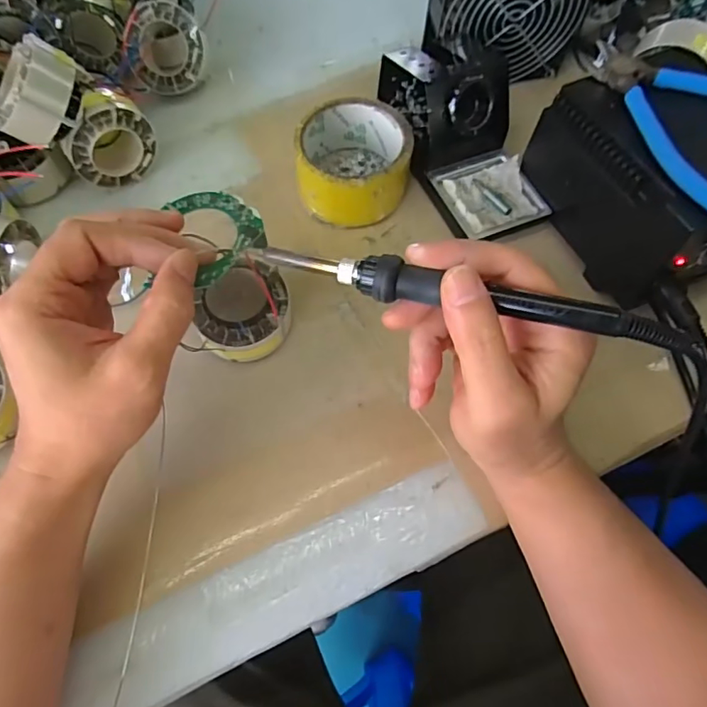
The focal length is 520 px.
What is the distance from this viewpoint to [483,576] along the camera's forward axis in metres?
0.473

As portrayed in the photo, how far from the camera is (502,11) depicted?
42.1 centimetres

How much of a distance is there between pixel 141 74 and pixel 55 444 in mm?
363

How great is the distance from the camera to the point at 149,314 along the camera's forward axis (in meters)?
0.230

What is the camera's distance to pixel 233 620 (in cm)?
28.9

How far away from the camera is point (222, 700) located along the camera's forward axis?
371 millimetres

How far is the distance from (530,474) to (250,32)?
498mm

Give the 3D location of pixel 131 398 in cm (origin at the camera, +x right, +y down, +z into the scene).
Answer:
(-9.9, 2.0, 22.5)

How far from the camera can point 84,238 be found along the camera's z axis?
0.229m

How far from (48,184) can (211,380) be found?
8.89 inches

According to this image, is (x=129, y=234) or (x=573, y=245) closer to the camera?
(x=129, y=234)

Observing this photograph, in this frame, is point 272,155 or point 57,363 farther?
point 272,155

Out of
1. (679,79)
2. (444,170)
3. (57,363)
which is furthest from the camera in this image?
(444,170)

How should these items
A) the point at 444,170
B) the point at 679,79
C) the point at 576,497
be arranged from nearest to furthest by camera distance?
the point at 576,497
the point at 679,79
the point at 444,170

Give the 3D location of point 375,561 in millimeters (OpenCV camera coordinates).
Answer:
(13, 122, 298)

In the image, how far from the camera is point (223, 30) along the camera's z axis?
525mm

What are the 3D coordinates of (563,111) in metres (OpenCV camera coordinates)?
(0.138, -0.159, 0.359)

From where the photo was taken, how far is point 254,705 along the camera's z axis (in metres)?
0.380

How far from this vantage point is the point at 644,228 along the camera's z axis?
33.1cm

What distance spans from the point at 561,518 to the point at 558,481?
0.022 meters

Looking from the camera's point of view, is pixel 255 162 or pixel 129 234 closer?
pixel 129 234

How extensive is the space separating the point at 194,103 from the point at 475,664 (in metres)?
0.557

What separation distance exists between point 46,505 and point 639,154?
14.92 inches
